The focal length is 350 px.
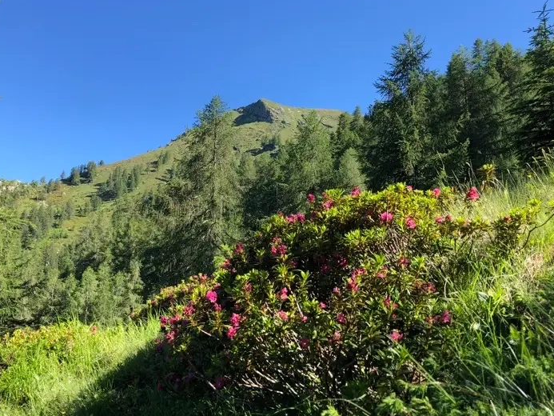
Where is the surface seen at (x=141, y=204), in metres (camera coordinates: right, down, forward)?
(-10.04, -0.24, 26.73)

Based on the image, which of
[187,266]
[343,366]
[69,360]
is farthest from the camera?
[187,266]

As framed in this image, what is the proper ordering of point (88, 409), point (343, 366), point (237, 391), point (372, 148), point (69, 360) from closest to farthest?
point (343, 366)
point (237, 391)
point (88, 409)
point (69, 360)
point (372, 148)

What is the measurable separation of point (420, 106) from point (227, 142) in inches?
460

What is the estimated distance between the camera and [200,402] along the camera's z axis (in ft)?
8.11

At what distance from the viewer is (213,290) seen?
3.04 meters

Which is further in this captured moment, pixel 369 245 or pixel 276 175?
pixel 276 175

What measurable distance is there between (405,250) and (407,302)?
70 centimetres

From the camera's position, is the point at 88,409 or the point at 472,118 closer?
the point at 88,409

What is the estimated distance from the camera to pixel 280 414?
212 centimetres

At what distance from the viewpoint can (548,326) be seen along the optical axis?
66.3 inches

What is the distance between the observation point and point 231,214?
23902 millimetres

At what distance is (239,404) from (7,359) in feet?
18.8

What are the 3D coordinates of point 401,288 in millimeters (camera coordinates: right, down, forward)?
(689, 444, 1918)

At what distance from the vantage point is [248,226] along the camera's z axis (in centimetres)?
3265

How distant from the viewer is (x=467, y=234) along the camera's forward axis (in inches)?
92.8

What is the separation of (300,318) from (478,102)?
38866 mm

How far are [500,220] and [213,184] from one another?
20.9 metres

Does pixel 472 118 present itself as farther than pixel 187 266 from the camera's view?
Yes

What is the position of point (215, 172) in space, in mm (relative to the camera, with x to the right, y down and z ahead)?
(-3844, -2213, 22446)

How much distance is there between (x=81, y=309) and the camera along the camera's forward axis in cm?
4018

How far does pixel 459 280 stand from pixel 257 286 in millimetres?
1318

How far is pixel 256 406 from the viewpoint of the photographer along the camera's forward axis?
222 cm
